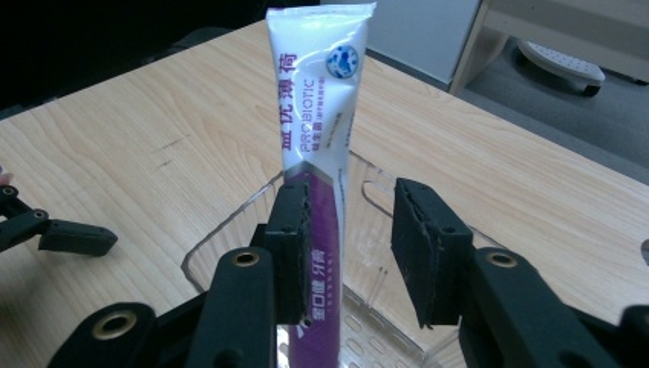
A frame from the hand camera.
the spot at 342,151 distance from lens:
14.4 cm
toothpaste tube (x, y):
319,138
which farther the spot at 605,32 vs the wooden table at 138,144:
the spot at 605,32
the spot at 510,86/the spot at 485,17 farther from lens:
the spot at 510,86
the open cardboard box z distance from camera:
no open cardboard box in view
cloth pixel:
no cloth visible
